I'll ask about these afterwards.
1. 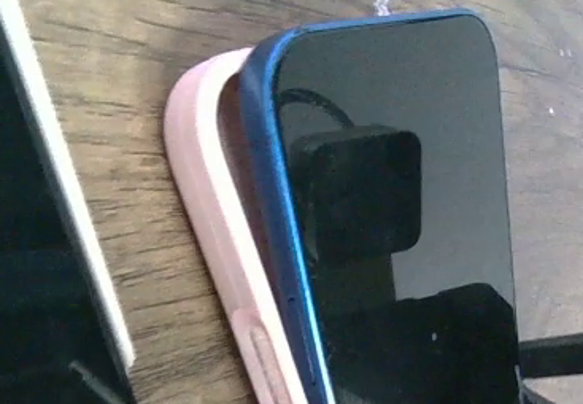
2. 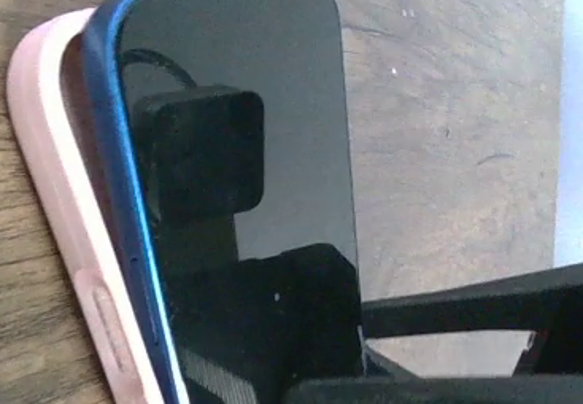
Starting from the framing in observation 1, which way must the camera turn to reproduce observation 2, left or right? right
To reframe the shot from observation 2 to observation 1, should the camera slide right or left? left
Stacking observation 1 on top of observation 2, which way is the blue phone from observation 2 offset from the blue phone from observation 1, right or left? left
